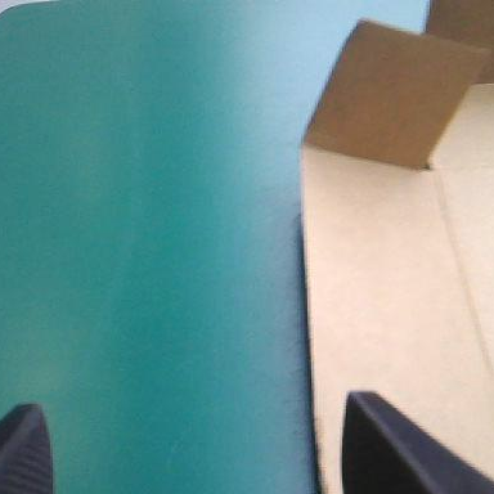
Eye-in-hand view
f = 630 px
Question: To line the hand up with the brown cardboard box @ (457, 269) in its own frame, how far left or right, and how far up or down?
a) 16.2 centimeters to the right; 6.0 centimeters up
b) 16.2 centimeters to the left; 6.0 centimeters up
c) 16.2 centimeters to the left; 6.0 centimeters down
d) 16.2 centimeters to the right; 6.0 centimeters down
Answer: d)

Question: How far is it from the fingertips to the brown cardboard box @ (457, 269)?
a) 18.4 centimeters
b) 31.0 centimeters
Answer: b)

